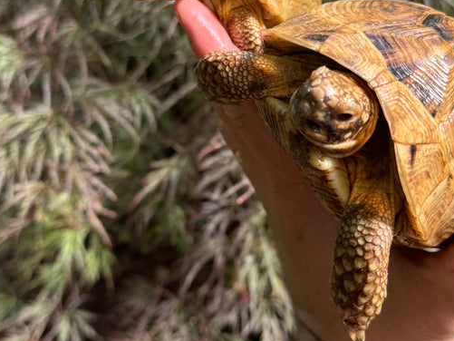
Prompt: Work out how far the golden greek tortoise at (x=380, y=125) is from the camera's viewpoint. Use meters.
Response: around 0.241 meters

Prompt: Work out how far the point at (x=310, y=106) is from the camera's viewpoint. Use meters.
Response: around 0.209 meters

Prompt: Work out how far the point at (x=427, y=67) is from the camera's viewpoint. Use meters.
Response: around 0.235 meters

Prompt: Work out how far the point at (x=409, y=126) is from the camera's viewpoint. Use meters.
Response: around 0.222 meters

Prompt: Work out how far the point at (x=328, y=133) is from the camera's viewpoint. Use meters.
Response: around 0.213 meters

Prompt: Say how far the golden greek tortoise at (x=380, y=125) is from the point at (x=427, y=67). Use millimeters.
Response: around 25 millimeters

